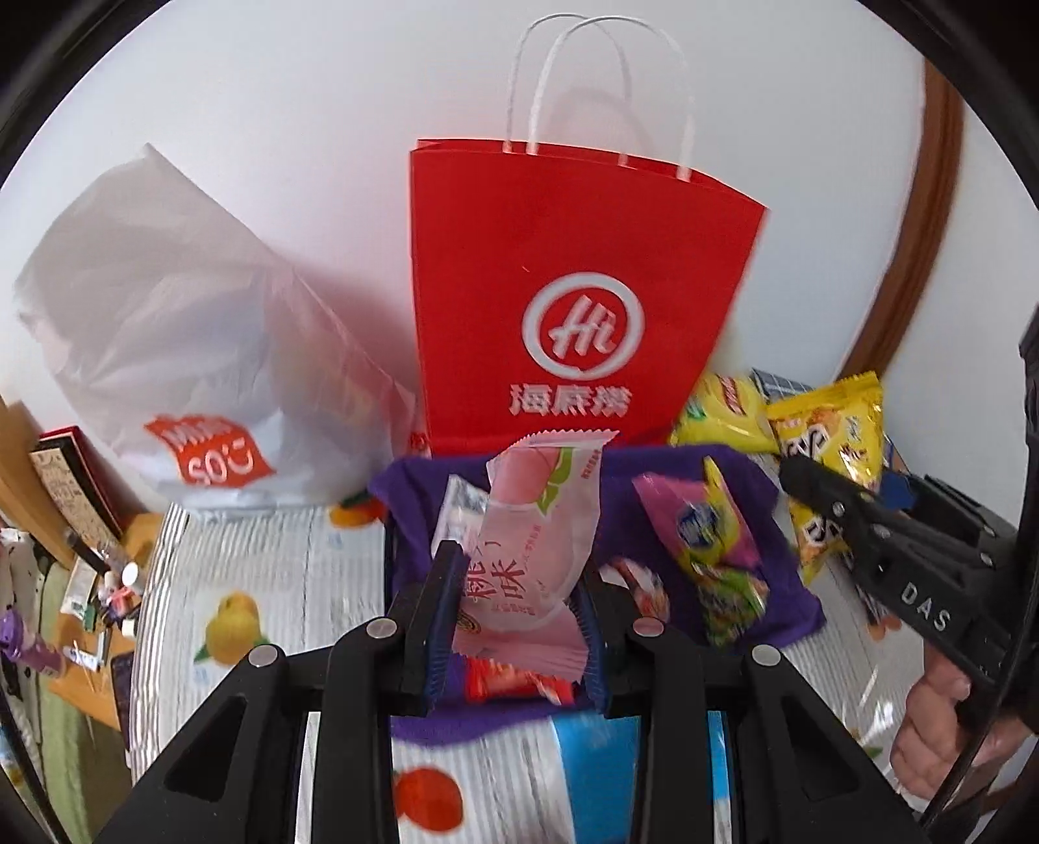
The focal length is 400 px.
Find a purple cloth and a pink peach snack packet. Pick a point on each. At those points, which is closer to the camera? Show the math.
Purple cloth: at (413, 487), depth ≈ 31.3 cm
Pink peach snack packet: at (528, 558), depth ≈ 9.6 cm
Comparison: 9.6 < 31.3
Answer: pink peach snack packet
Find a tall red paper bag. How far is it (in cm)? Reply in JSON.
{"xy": [575, 280], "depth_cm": 23.1}
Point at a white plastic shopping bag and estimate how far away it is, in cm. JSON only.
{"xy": [189, 347], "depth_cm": 15.5}
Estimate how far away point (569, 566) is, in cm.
9.6
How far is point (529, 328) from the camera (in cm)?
25.6
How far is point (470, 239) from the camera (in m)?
0.203
